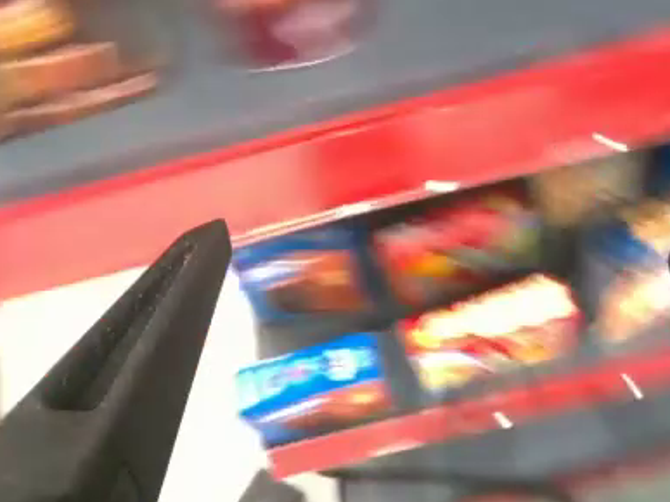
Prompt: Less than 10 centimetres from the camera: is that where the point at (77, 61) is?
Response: No

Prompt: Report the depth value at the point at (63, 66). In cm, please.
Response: About 23.2 centimetres from the camera.

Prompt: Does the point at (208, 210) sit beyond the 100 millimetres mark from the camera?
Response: Yes

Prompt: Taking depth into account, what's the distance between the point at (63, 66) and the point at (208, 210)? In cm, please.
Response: Straight line: 7.6 centimetres.

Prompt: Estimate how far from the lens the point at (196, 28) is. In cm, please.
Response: It's about 26.9 centimetres away.

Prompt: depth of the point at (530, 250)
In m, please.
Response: Somewhere near 0.566 metres.

